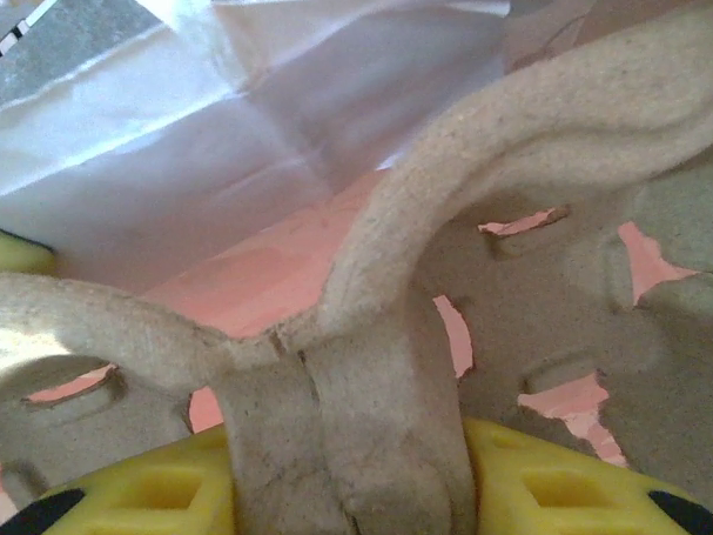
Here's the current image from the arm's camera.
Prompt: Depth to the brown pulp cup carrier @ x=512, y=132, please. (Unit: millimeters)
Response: 58

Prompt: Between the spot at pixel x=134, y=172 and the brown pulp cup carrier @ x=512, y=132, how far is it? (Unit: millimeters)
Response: 56

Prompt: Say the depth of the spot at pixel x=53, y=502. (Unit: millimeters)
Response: 61

